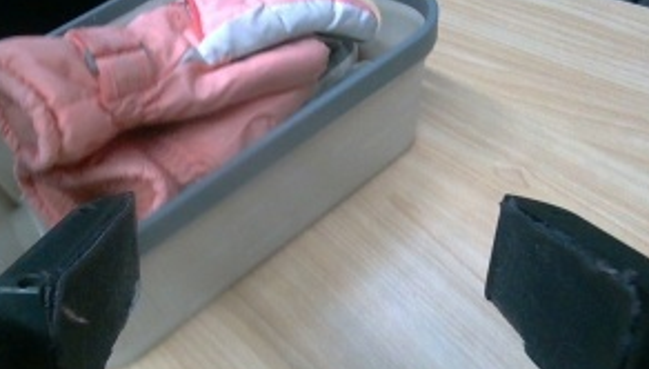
I'd like the distance from the camera to the pink jacket @ (x=163, y=92).
Options: 20.9 centimeters | 10.6 centimeters
20.9 centimeters
So how far is the bin @ (x=285, y=174) from the pink jacket @ (x=163, y=92)?
Options: 4.6 centimeters | 6.8 centimeters | 9.9 centimeters
6.8 centimeters
Which sits further from the lens, point (x=207, y=183) or the bin @ (x=285, y=174)?
Options: the bin @ (x=285, y=174) | point (x=207, y=183)
the bin @ (x=285, y=174)
Distance of point (x=376, y=343) relative to point (x=207, y=183)?
Options: 11.3 centimeters | 20.2 centimeters
11.3 centimeters
